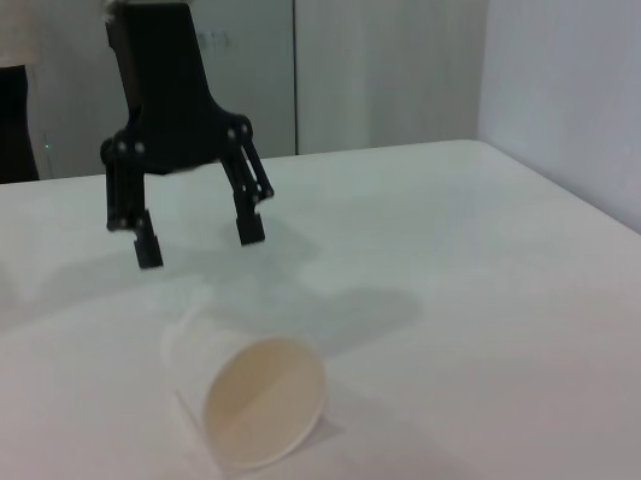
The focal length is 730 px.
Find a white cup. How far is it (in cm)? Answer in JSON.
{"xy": [248, 384], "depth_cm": 42.9}
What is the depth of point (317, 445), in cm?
40.4
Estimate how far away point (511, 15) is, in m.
0.801
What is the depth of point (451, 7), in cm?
117.9
